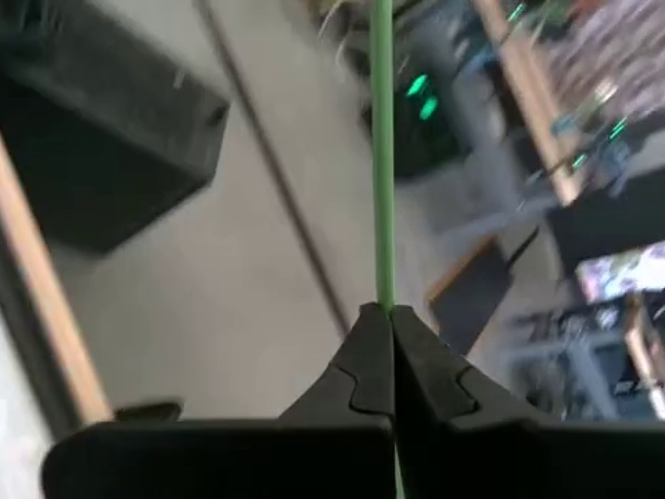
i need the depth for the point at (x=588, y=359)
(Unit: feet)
Estimated at 8.7 feet.
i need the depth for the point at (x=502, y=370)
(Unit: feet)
Estimated at 9.8 feet.
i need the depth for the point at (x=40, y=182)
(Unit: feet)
Estimated at 2.9 feet.
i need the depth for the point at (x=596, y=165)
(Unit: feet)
Estimated at 8.1 feet.
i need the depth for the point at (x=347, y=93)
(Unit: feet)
Estimated at 8.3 feet.
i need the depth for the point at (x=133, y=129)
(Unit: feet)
Estimated at 2.6 feet.
